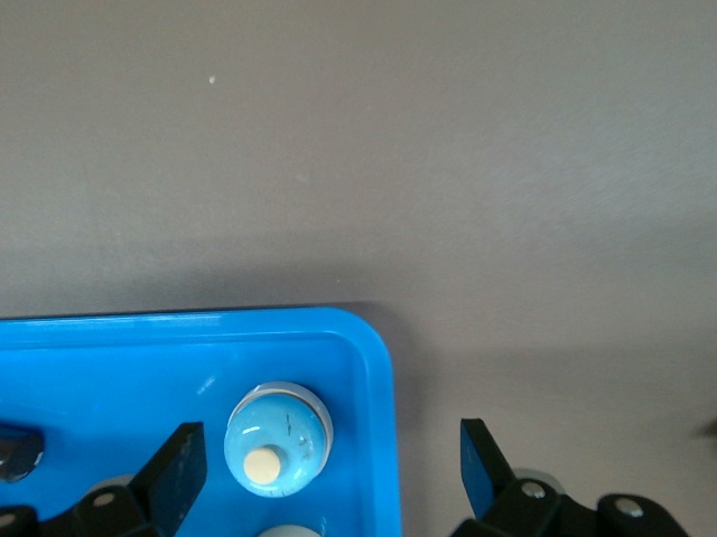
1. With the gripper opened to 30 millimetres, will the bell fit between the fingers?
No.
